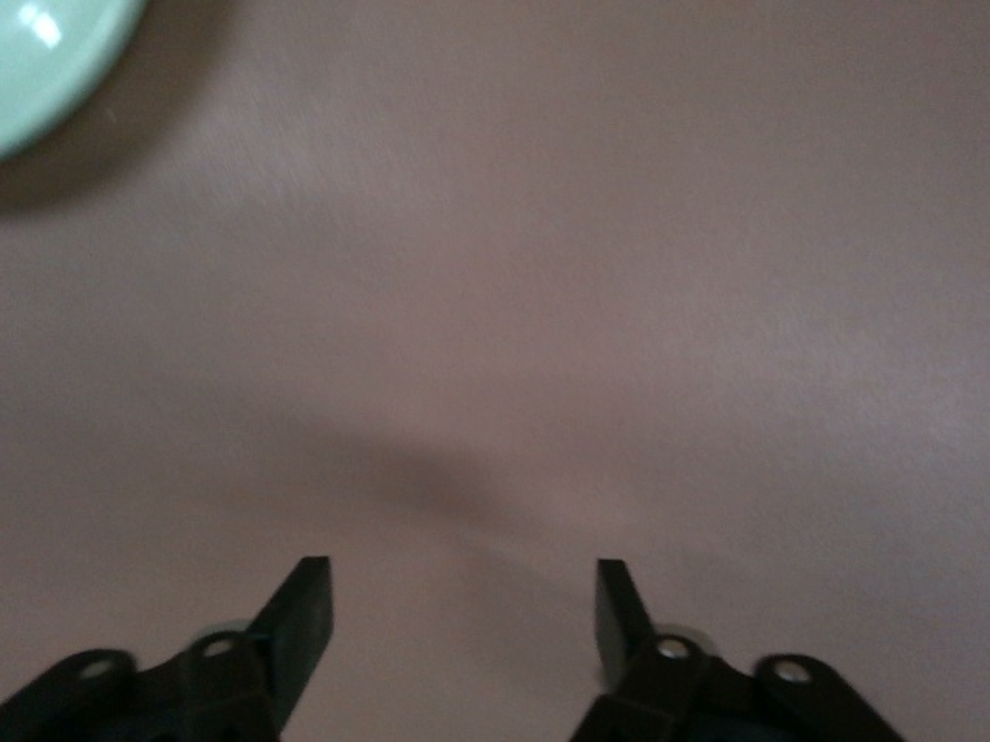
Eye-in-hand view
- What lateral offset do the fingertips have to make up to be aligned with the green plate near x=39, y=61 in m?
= left by 0.128
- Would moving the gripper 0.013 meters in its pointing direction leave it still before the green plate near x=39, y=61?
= Yes
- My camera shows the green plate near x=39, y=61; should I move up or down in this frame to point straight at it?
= up
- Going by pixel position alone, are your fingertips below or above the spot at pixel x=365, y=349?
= Below
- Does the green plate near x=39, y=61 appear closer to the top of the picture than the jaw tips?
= Yes
